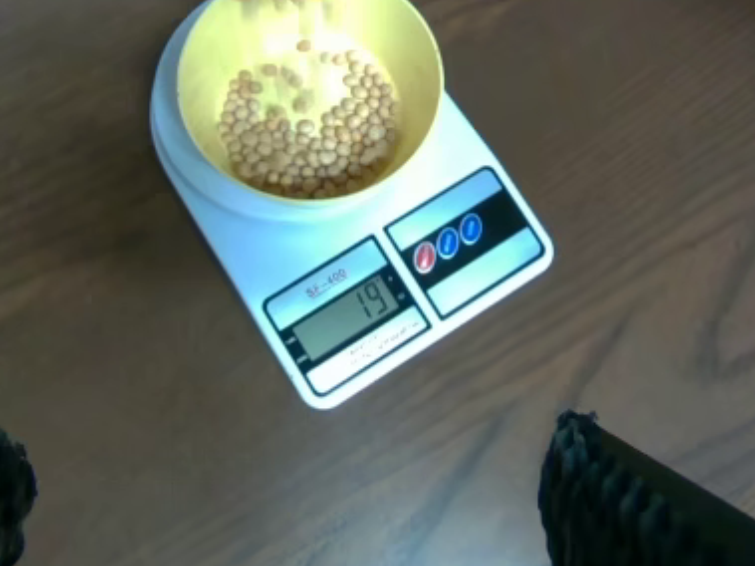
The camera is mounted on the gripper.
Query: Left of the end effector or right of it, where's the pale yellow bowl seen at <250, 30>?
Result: left
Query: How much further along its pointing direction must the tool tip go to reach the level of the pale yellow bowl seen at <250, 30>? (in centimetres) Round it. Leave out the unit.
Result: 26
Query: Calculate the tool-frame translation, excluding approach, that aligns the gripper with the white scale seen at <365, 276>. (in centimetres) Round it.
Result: right: 4 / down: 9
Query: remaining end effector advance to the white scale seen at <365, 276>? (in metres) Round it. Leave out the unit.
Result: 0.21
